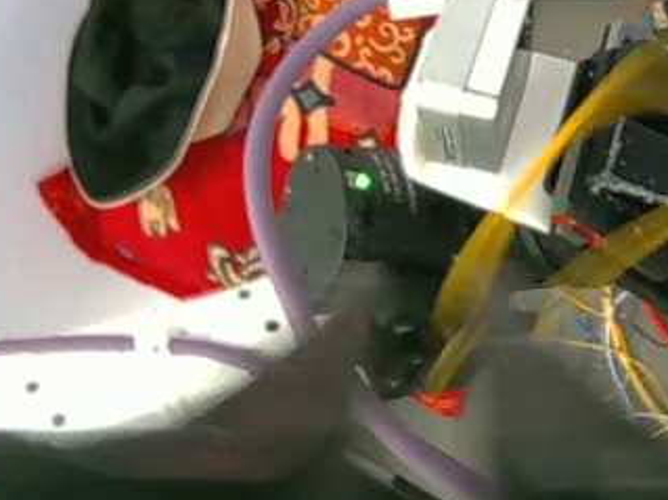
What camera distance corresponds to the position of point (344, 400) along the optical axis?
87 millimetres

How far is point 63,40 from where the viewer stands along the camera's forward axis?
0.824 m

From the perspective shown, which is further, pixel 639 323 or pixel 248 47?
pixel 248 47

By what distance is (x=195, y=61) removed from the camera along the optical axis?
672 millimetres

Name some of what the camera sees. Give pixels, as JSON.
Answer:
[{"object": "yellow cable", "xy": [541, 166]}]

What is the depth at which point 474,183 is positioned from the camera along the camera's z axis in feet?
0.814

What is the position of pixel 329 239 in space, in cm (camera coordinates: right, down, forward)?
(-0.1, -0.4, 29.0)

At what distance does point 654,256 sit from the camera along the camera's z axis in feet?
0.806

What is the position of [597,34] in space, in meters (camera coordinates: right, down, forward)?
(0.208, -0.170, 0.617)

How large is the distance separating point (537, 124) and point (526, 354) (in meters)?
0.165

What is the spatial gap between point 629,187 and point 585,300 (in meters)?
0.385

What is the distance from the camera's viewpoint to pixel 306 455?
69 millimetres

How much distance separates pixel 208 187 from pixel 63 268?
26.2cm

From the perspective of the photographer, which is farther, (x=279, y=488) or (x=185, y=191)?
(x=185, y=191)

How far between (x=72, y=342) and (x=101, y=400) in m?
0.033

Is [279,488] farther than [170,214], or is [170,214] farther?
[170,214]

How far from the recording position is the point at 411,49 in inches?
25.34

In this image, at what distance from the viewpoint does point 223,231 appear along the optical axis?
2.283 feet
